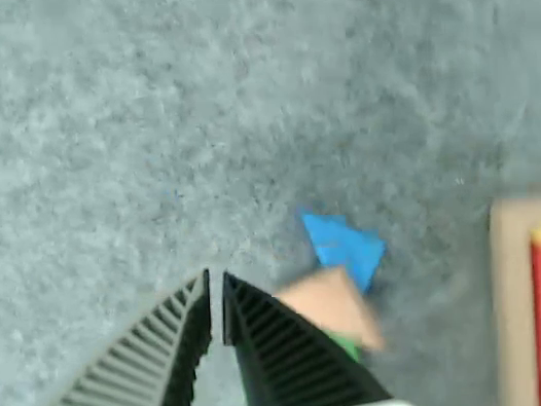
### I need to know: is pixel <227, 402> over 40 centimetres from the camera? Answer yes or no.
no

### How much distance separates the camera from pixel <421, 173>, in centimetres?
17.6

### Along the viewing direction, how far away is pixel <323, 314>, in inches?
6.4

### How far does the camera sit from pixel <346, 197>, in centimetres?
17.6

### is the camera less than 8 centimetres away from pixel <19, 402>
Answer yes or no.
no

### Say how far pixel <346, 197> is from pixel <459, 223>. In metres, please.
0.044

